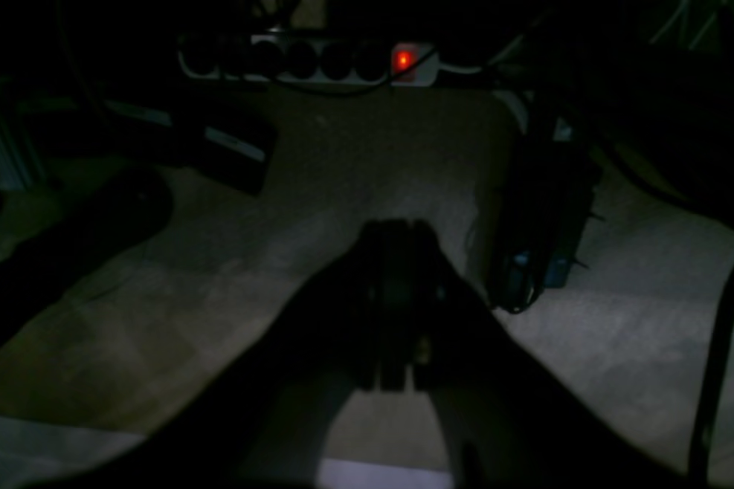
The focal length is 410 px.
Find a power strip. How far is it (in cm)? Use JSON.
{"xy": [309, 61], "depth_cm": 39.8}
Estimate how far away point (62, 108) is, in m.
0.483
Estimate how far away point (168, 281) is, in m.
0.657
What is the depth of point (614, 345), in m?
0.694
